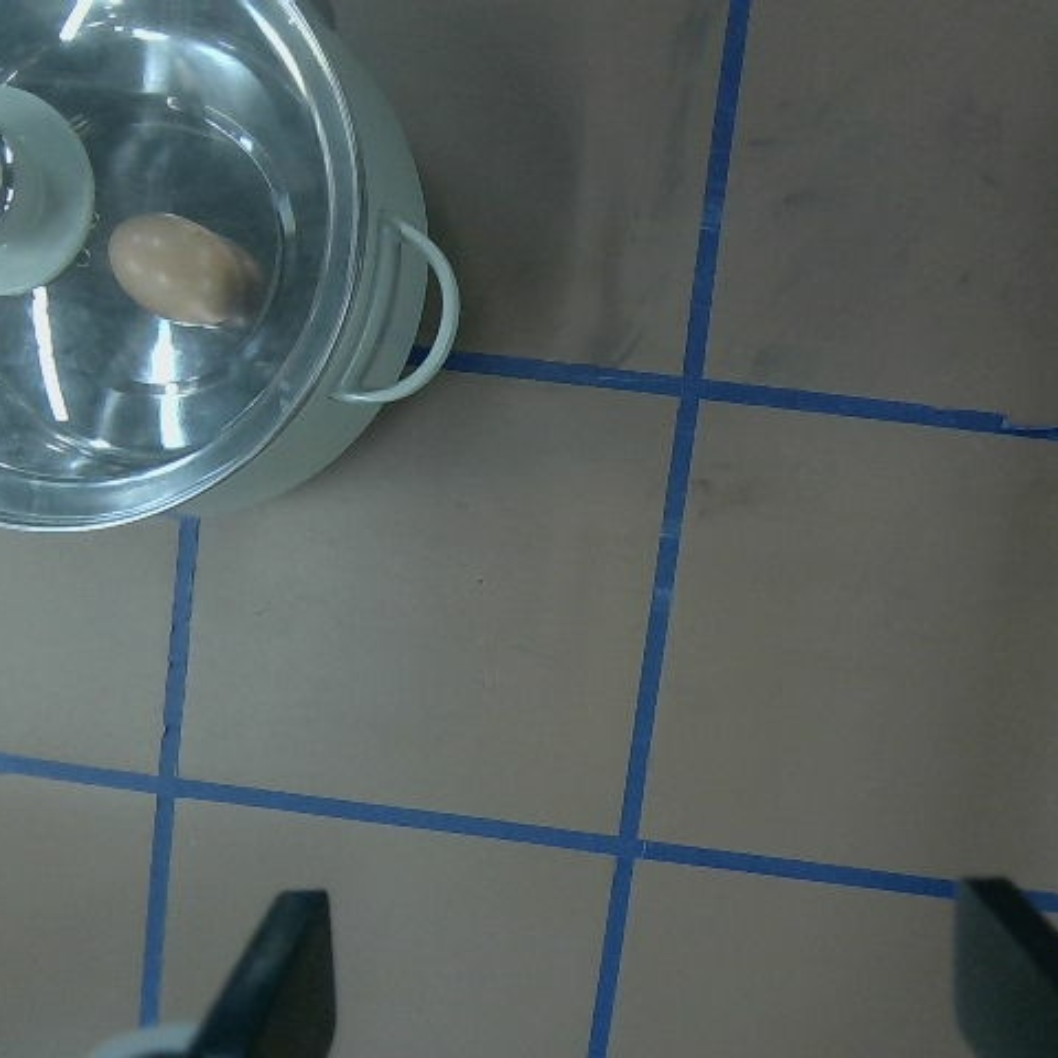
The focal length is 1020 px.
the egg seen at (173, 265) camera depth: 41.8 cm
required jaw opening for the egg seen at (173, 265): 4.1 cm
